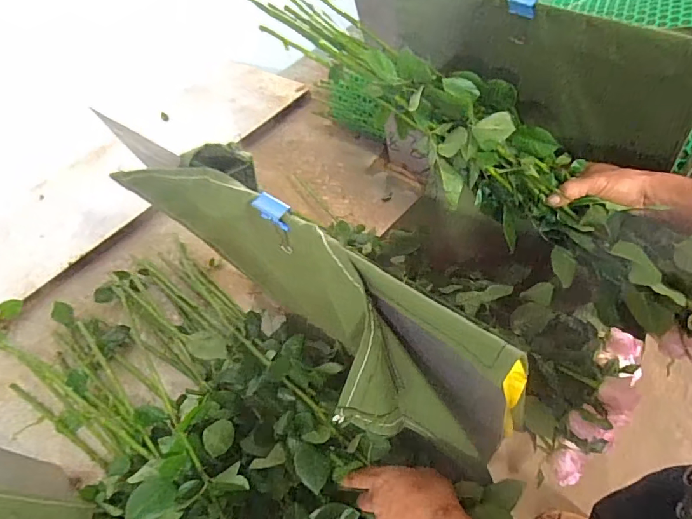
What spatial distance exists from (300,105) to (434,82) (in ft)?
1.939

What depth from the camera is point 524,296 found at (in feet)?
2.169

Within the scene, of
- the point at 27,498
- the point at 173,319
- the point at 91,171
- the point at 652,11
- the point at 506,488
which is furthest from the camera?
the point at 91,171

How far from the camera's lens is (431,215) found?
2.912 feet

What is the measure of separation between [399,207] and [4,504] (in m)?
0.716

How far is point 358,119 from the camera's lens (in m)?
0.975

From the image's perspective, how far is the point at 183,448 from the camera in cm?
59.3

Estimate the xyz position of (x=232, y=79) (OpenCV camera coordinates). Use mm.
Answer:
(-283, -458, 1238)

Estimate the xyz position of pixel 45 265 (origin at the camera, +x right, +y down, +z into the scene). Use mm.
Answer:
(-560, 15, 913)

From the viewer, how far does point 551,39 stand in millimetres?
540

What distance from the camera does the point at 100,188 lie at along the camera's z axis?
105.8 centimetres

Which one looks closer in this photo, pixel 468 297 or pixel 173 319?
pixel 468 297

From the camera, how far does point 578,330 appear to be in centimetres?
64.8

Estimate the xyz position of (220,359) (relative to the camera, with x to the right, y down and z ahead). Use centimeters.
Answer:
(-18.2, 15.0, 67.9)

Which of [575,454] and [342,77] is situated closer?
[575,454]

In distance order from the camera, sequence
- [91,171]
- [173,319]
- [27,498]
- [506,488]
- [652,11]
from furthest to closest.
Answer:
[91,171], [173,319], [652,11], [27,498], [506,488]

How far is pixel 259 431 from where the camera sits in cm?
58.2

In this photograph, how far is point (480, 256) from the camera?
30.15 inches

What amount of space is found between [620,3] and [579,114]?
22.3 cm

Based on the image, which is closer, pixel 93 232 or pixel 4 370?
pixel 4 370

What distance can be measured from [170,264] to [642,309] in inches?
30.75

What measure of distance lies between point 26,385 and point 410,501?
27.23 inches

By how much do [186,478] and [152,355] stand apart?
263mm
